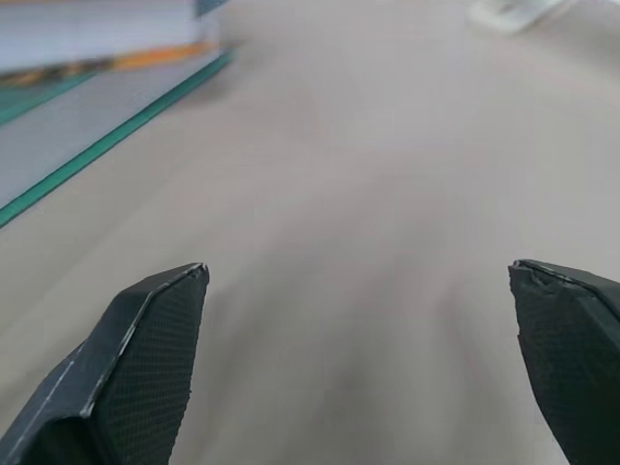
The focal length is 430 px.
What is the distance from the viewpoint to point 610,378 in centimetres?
6.3

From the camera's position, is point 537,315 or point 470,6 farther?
point 470,6

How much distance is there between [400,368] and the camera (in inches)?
4.92

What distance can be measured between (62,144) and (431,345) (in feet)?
0.496

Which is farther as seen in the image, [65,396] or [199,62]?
[199,62]

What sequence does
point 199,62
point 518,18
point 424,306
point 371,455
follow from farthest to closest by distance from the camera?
1. point 518,18
2. point 199,62
3. point 424,306
4. point 371,455

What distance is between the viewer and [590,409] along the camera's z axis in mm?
67

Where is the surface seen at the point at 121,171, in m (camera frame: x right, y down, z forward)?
(-0.077, -0.025, 0.178)

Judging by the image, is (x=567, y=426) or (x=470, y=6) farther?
(x=470, y=6)

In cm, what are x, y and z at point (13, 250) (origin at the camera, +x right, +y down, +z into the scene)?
(-10.0, 0.6, 14.6)

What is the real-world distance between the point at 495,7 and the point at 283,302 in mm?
313

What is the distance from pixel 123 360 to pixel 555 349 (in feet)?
0.243

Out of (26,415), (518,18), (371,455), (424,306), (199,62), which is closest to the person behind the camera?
(26,415)

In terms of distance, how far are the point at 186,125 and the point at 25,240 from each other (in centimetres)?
8.5

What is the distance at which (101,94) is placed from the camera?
174 mm

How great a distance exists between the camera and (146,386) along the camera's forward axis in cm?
6.8

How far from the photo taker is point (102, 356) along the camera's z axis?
0.063 meters

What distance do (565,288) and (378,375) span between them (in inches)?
2.46

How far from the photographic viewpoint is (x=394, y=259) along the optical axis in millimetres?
151

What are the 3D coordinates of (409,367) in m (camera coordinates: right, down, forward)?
(0.029, 0.039, 0.125)

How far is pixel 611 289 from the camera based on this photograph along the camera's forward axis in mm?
72

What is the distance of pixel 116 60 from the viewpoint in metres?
0.178

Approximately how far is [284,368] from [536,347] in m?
0.064
